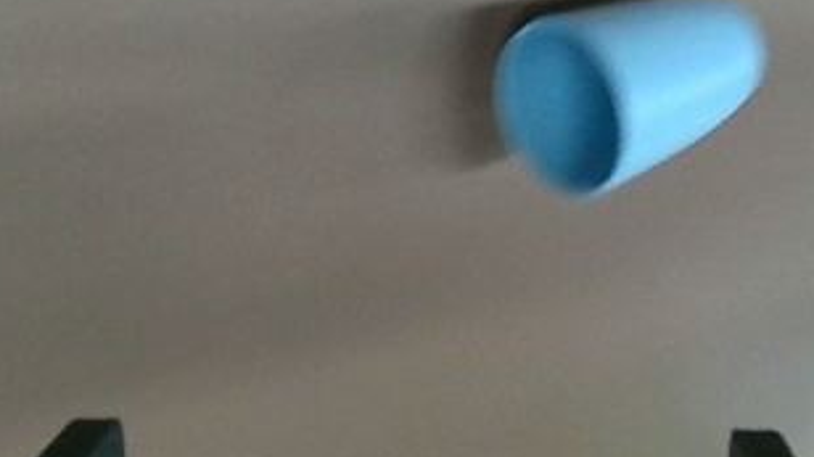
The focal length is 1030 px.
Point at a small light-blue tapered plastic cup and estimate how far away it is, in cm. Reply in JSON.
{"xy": [651, 99], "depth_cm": 41.3}
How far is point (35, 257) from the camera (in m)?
0.355
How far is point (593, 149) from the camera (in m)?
0.453
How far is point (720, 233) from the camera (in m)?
0.596
